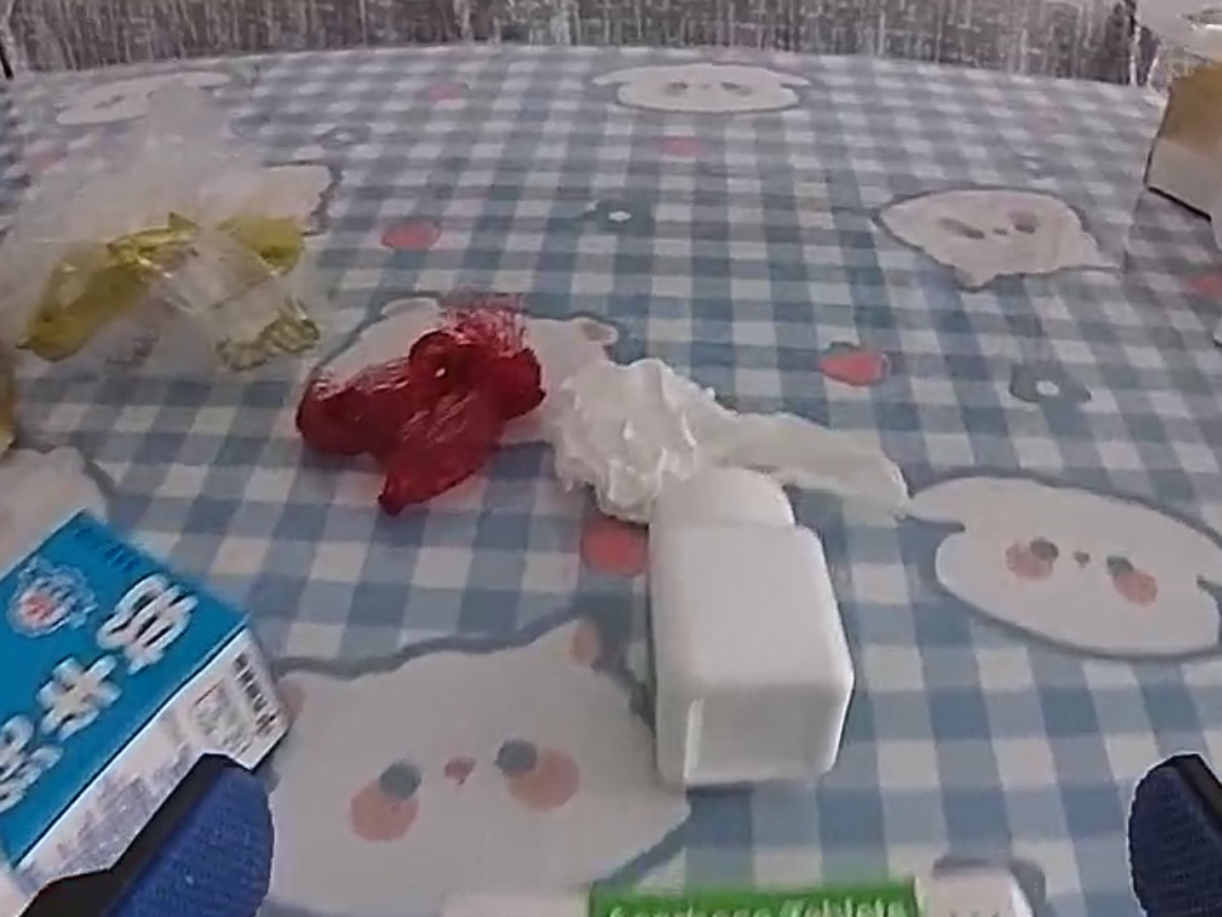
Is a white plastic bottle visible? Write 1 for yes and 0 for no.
1
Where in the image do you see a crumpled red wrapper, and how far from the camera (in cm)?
(431, 395), 30.6 cm
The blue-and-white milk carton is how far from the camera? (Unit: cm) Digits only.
18.7
